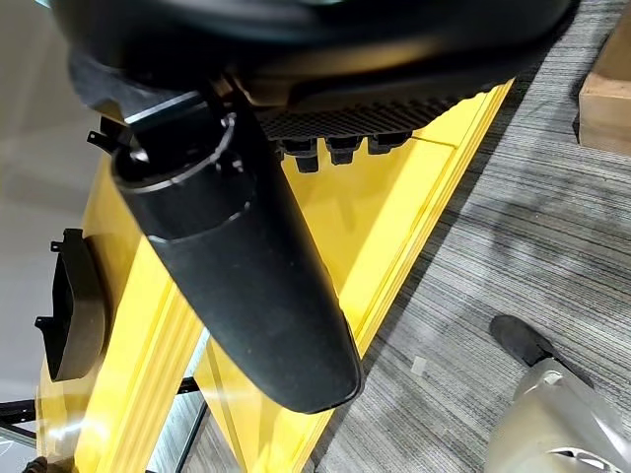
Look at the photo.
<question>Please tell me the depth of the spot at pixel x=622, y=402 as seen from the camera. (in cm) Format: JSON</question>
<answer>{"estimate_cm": 47.0}</answer>
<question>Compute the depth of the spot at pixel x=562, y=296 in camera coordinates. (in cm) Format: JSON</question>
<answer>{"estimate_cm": 54.1}</answer>
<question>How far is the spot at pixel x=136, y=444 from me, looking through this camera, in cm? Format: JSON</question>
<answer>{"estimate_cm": 35.9}</answer>
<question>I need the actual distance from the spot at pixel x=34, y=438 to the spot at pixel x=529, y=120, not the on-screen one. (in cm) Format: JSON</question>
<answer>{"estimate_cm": 126.6}</answer>
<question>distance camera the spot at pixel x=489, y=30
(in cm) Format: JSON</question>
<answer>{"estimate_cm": 4.8}</answer>
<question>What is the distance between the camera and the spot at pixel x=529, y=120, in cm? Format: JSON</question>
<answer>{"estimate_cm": 61.5}</answer>
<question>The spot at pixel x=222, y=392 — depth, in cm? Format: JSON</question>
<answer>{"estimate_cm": 84.8}</answer>
